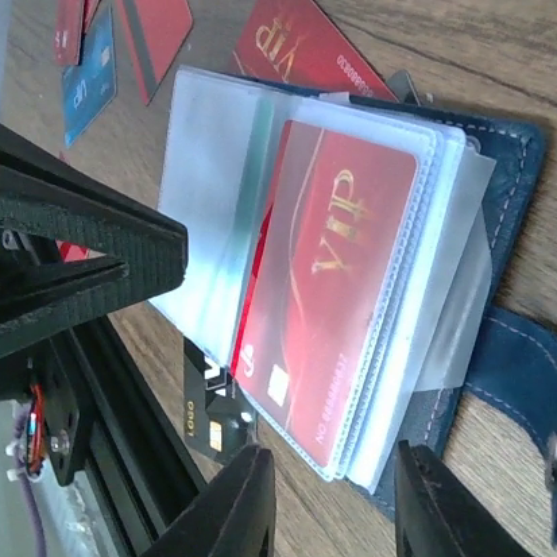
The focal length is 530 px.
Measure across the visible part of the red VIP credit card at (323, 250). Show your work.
Actual span ≈ 8.5 cm
Edge pixels: (278, 423), (354, 136)
Apparent span = √((354 - 278)² + (423 - 136)²) = 297 px
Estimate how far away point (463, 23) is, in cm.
12.7
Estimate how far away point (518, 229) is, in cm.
11.5
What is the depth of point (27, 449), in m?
0.384
